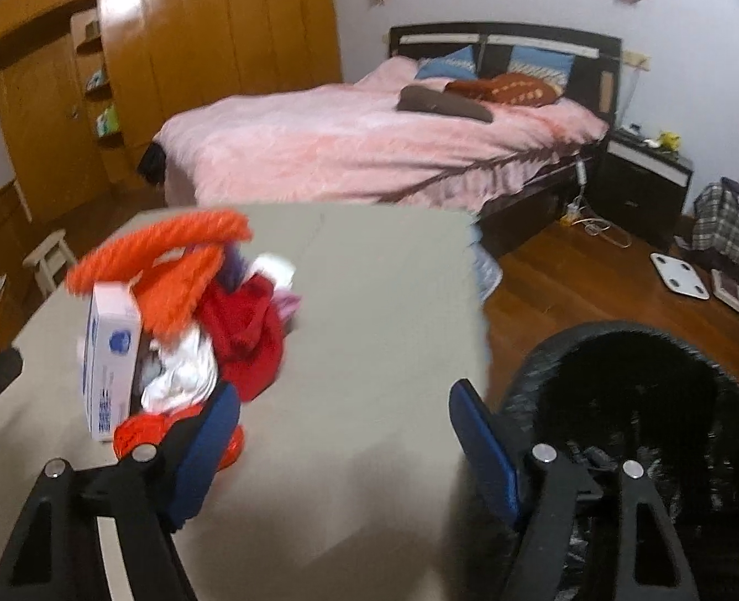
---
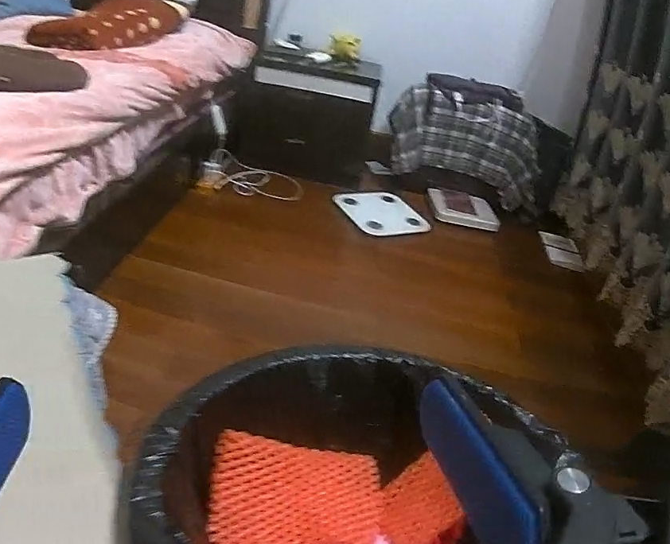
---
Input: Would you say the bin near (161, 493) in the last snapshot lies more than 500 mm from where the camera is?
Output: No.
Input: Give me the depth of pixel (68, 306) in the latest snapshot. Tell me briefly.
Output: 413 mm, roughly.
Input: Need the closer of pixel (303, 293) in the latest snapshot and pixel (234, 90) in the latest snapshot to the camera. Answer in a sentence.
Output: That would be pixel (303, 293) in the latest snapshot.
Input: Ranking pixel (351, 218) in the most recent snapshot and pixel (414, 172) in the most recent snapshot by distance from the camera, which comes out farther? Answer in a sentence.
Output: Pixel (414, 172) in the most recent snapshot lies farther out.
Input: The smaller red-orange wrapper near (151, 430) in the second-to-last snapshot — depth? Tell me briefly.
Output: Roughly 160 mm from the viewpoint.
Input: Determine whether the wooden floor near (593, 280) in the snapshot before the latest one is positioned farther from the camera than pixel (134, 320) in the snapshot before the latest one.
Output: Yes.
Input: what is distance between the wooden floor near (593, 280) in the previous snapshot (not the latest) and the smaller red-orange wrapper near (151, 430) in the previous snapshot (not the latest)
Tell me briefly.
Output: Roughly 1349 mm.
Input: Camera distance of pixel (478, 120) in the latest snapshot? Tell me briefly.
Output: Roughly 1834 mm.
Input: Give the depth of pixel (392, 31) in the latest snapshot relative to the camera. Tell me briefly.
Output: About 1919 mm from the camera.
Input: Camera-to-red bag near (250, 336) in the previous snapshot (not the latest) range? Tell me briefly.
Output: Maybe 198 mm.
